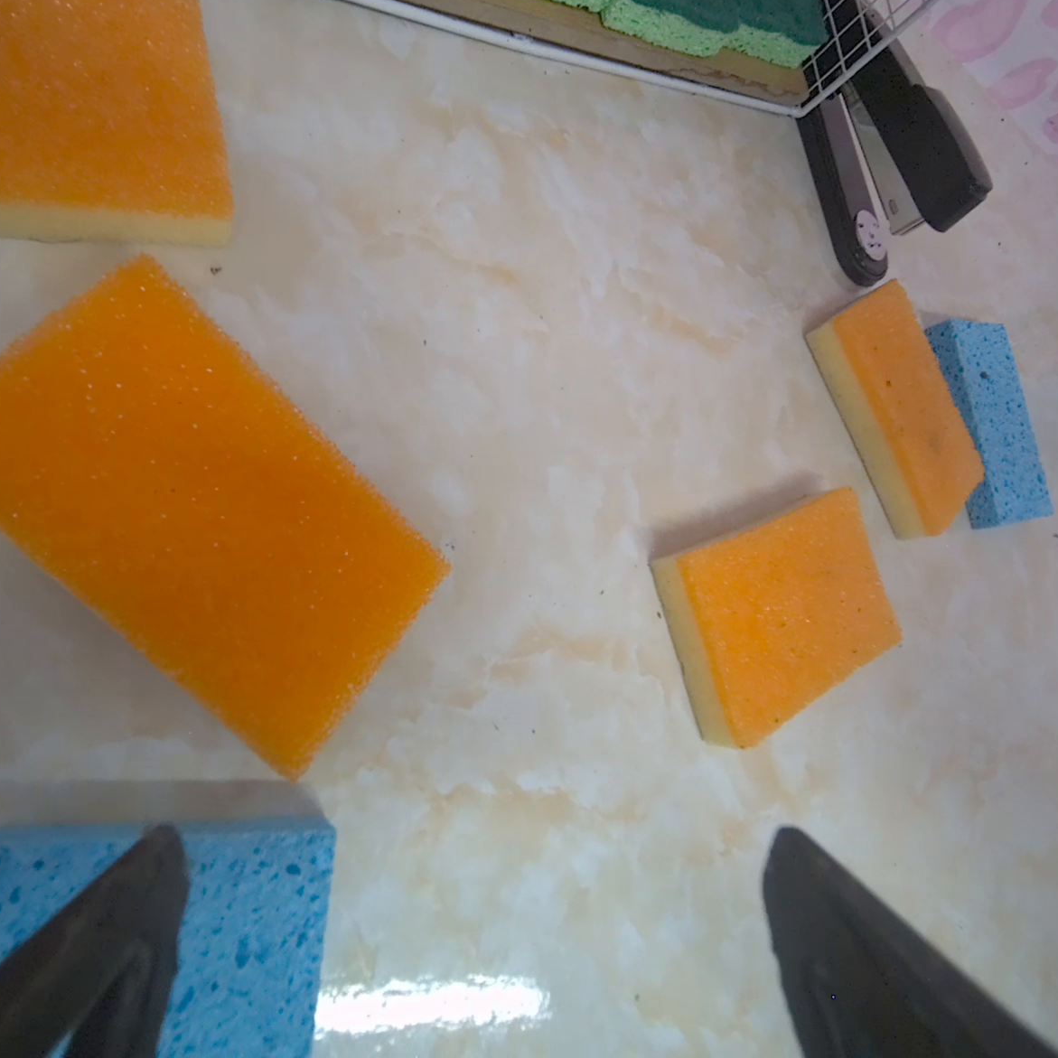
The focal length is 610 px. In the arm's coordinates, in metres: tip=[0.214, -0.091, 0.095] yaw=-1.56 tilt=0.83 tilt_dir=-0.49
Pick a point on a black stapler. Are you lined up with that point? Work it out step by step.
Black stapler: pixel (911, 144)
Going straight down, the gripper lands at: (315, 779)
Gap right in the image ≈ 0.279 m
Gap up in the image ≈ 0.273 m
Image right, in the arm's axes = (cos(yaw), sin(yaw)) = (cos(-1.56), sin(-1.56)) = (0.011, -1.000)
Image up, in the arm's axes = (-sin(yaw), cos(yaw)) = (1.000, 0.011)
Move = gap right × image right + gap up × image up = 0.279 × (0.011, -1.000) + 0.273 × (1.000, 0.011) = (0.276, -0.276) m
Goal = tip + move = (0.214, -0.091) + (0.276, -0.276) = (0.490, -0.367) m
Distance to move = √(0.276² + (-0.276)²) = 0.390 m
Lined up (within 0.02 m)? 0.390 ≥ 0.02, so no
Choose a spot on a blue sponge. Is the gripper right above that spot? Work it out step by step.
Blue sponge: pixel (245, 912)
Going straight down, the gripper lands at: (315, 779)
Gap right in the image ≈ -0.018 m
Gap up in the image ≈ -0.024 m
Image right, in the arm's axes = (cos(yaw), sin(yaw)) = (cos(-1.56), sin(-1.56)) = (0.011, -1.000)
Image up, in the arm's axes = (-sin(yaw), cos(yaw)) = (1.000, 0.011)
Move = gap right × image right + gap up × image up = -0.018 × (0.011, -1.000) + (-0.024) × (1.000, 0.011) = (-0.024, 0.018) m
Goal = tip + move = (0.214, -0.091) + (-0.024, 0.018) = (0.190, -0.073) m
Distance to move = √((-0.024)² + 0.018²) = 0.030 m
Lined up (within 0.02 m)? 0.030 ≥ 0.02, so no
